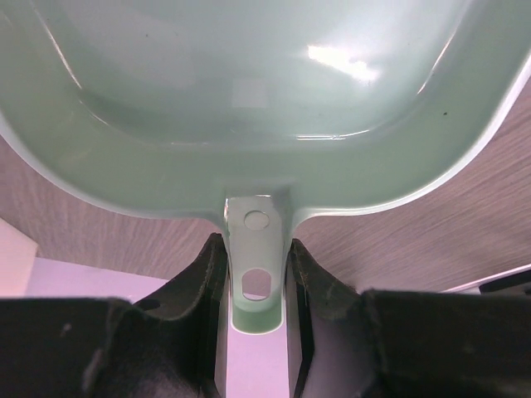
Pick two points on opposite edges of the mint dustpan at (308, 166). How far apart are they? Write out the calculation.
Physical span ≈ 12.9 cm
Edges: (32, 166), (464, 166)
Apparent span = 464 − 32 = 432 px
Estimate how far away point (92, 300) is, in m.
0.034
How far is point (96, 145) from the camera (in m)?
0.113
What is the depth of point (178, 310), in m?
0.067
